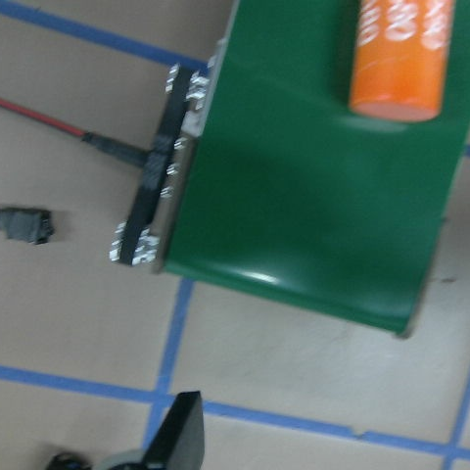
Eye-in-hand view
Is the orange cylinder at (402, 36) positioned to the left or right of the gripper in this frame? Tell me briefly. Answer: The lateral correction needed for the orange cylinder at (402, 36) is to the right.
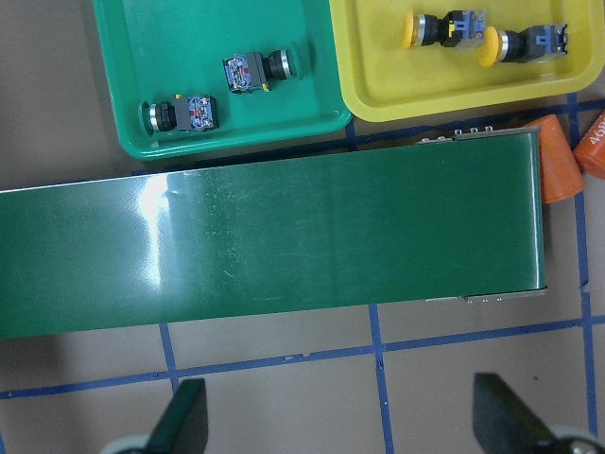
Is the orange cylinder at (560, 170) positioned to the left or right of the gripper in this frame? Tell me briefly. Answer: The lateral correction needed for the orange cylinder at (560, 170) is to the right.
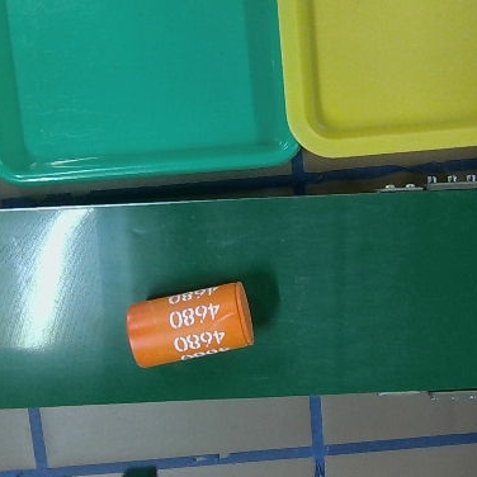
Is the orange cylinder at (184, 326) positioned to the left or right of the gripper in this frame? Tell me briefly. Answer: The lateral correction needed for the orange cylinder at (184, 326) is to the left.
